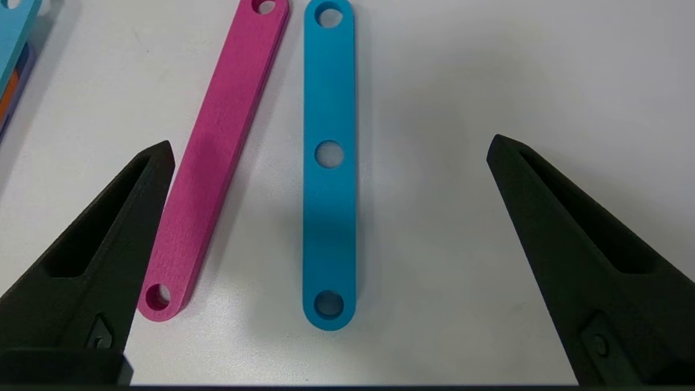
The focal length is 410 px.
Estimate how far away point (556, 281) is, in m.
0.09
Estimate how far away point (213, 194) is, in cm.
14.4
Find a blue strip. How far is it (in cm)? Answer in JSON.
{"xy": [330, 156], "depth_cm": 14.8}
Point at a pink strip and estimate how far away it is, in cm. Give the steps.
Position in the image: (215, 150)
Edges: (188, 143), (239, 161)
Span in the image = √((239 − 188)² + (161 − 143)²) = 54 px
Real span ≈ 2.0 cm
Depth = focal length × real span ÷ span in the image = 410 × 2.0 ÷ 54 = 15.2 cm
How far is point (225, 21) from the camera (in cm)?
15.9
